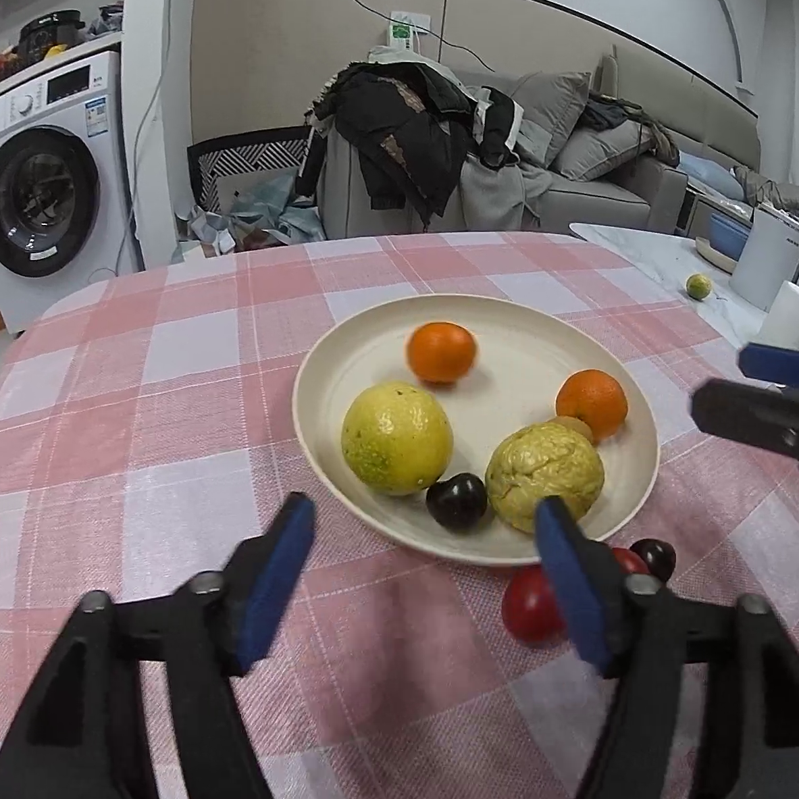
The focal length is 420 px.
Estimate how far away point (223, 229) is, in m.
1.132
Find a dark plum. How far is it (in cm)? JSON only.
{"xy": [456, 502], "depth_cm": 16.5}
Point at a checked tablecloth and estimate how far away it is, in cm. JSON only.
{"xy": [119, 401], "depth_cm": 21.3}
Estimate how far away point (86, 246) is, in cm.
86.7
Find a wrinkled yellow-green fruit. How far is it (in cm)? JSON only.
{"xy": [544, 475], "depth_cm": 14.9}
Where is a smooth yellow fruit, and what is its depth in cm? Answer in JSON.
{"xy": [397, 438], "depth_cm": 16.0}
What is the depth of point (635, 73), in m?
1.514
